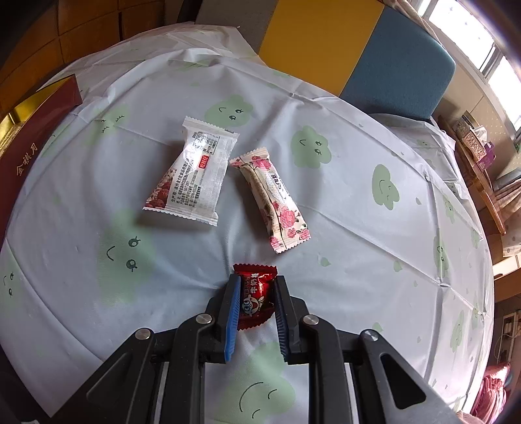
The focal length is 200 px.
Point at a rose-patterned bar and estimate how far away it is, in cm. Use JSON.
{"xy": [275, 198], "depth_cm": 13.5}
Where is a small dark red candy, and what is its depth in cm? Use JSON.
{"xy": [257, 297], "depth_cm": 11.0}
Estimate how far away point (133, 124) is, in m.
0.151
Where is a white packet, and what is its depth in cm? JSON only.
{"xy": [192, 172], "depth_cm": 13.0}
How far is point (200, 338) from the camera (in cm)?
6.9
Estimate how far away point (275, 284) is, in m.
0.109
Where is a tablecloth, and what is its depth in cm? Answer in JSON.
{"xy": [358, 211], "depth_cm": 16.5}
